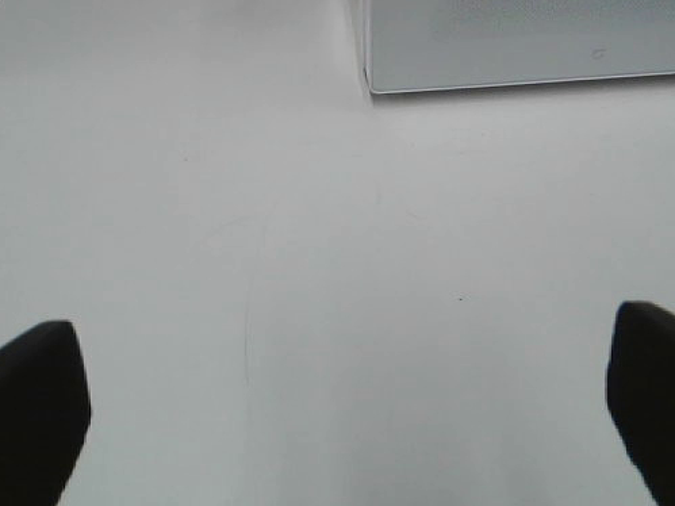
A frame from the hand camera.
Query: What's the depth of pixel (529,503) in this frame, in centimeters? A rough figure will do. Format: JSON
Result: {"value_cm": 35}
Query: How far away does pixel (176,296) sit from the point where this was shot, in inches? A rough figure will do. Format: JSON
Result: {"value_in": 17}
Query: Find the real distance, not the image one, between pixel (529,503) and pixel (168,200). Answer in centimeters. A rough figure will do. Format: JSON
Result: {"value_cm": 31}
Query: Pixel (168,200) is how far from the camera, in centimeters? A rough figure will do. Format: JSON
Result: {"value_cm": 49}
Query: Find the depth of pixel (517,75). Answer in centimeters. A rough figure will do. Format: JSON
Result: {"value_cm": 52}
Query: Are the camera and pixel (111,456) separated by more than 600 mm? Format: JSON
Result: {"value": false}
